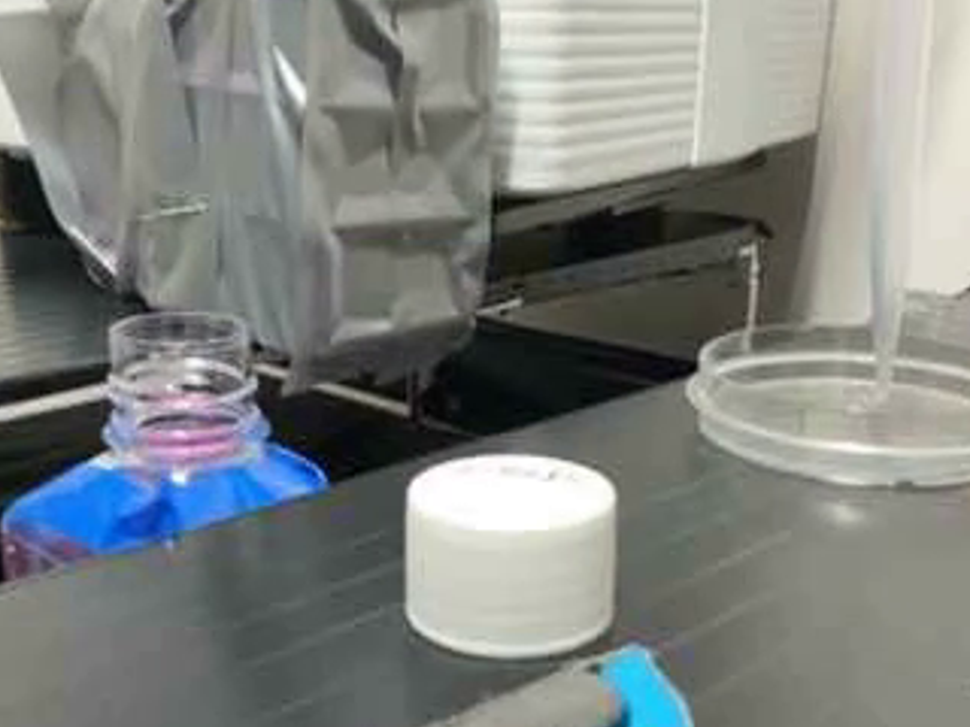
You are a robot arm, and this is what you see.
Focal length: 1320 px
the white cap_width - 0.037 m
the bottle distance to camera - 0.314 m
measured depth of the white cap - 0.229 m
est. distance the white cap @ (510, 531) to the bottle @ (192, 461) - 0.114 m
